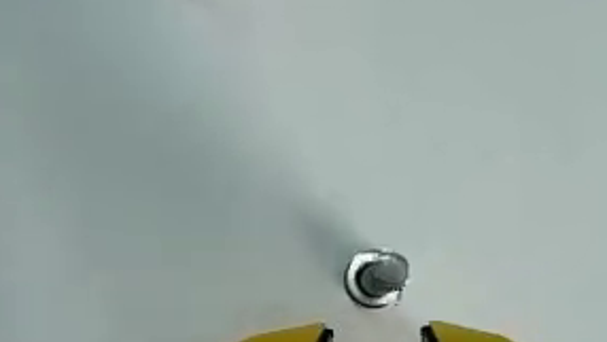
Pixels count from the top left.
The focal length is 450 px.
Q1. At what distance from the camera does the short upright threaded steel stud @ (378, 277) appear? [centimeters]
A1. Approx. 15 cm

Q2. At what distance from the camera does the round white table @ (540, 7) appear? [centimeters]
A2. Approx. 21 cm

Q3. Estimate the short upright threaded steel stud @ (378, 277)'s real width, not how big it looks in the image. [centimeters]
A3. Approx. 2 cm

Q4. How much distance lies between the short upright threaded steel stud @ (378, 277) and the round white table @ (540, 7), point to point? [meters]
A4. Approx. 0.15 m

